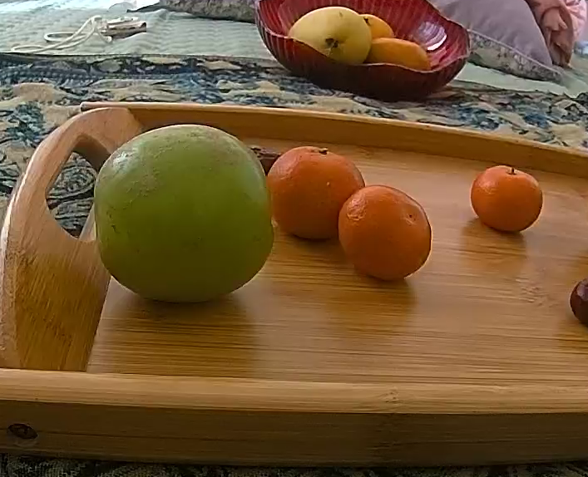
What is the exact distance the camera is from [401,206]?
224 millimetres

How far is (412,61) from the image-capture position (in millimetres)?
582

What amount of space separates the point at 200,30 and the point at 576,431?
831mm

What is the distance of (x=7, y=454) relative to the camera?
141 mm

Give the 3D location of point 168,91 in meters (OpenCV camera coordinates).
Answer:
(-0.094, -0.116, 0.467)

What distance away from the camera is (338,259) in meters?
0.244

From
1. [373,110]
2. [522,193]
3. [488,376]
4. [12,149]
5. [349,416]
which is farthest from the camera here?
[373,110]

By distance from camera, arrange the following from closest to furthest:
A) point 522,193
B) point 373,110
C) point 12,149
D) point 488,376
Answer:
point 488,376
point 522,193
point 12,149
point 373,110

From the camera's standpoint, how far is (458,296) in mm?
232

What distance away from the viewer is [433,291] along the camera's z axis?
23.3cm

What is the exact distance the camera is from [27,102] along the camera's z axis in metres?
0.420

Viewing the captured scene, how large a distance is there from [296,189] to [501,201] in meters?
0.105

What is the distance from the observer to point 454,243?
0.271 meters

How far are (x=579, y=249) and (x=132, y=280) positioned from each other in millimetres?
219

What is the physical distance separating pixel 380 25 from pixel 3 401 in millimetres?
591

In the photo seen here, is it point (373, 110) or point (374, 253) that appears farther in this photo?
point (373, 110)

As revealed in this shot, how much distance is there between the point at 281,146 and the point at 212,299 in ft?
0.544

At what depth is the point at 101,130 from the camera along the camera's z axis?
0.294 m

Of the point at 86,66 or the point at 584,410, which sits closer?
the point at 584,410

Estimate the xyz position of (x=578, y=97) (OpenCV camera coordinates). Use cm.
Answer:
(37.7, -19.6, 74.9)

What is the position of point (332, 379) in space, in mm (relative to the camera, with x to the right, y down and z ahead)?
(12, 42, 182)

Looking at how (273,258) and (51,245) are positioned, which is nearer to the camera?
(51,245)

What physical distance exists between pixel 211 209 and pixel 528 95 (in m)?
0.602
